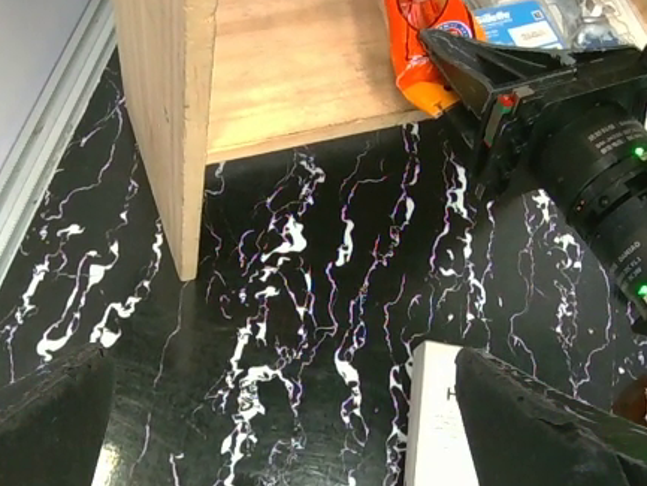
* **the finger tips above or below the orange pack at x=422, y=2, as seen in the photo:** below
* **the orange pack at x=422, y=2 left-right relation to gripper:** right
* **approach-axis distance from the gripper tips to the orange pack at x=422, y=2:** 28 centimeters
